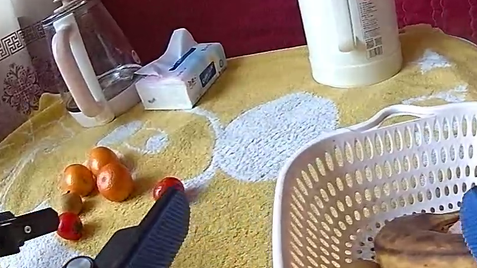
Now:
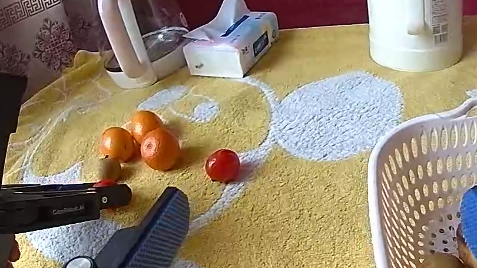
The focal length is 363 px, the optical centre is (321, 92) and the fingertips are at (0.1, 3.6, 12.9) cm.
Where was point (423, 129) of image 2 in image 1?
[336, 143]
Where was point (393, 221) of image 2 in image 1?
[309, 233]
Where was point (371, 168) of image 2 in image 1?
[278, 184]
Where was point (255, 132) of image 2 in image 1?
[200, 159]
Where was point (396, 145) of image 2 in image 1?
[308, 160]
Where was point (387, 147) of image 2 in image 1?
[298, 163]
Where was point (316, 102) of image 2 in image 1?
[257, 126]
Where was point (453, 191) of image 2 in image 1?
[377, 199]
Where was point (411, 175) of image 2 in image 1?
[330, 187]
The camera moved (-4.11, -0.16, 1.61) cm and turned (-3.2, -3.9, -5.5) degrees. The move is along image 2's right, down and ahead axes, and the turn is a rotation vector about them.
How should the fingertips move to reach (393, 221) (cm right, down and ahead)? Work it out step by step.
Match in image 1: (309, 233)
Lens distortion: small
Corrected for the turn = (309, 233) rotated by (3.2, 3.9, 5.5) degrees = (321, 209)
Shift in x = 321 − 393 = -72 px
Pixels from centre = 321 − 321 = 0 px
Depth = (focal length × move right − pixels from centre × move ahead) / shift = (363 × (-4.11) − 0 × 1.61) / (-72) = (-1491.93 − 0) / (-72) = -1491.93 / (-72) = 20.7 cm
Right of the camera ≈ 4.3 cm
Down from the camera ≈ 7.8 cm
From the fingertips = (right, down, depth) − fingertips = (4.3, 7.8, 20.7) − (0.1, 3.6, 12.9) = (4.2, 4.2, 7.8) cm
If I closed now, would that point be between the fingertips? no
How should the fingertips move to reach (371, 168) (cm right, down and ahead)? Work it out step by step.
Match in image 1: (278, 184)
Lens distortion: small
Corrected for the turn = (278, 184) rotated by (3.2, 3.9, 5.5) degrees = (296, 159)
Shift in x = 296 − 371 = -75 px
Pixels from centre = 296 − 321 = -25 px
Depth = (focal length × move right − pixels from centre × move ahead) / shift = (363 × (-4.11) − (-25) × 1.61) / (-75) = (-1491.93 − (-40.25)) / (-75) = -1451.68 / (-75) = 19.4 cm
Right of the camera = (x − centre x) × depth / focal length = (371 − 321) × 19.4 / 363 = 2.7 cm
Down from the camera = (y − centre y) × depth / focal length = (168 − 92) × 19.4 / 363 = 4.1 cm
From the fingertips = (right, down, depth) − fingertips = (2.7, 4.1, 19.4) − (0.1, 3.6, 12.9) = (2.6, 0.5, 6.5) cm
If I closed now, would that point be between the fingertips? no
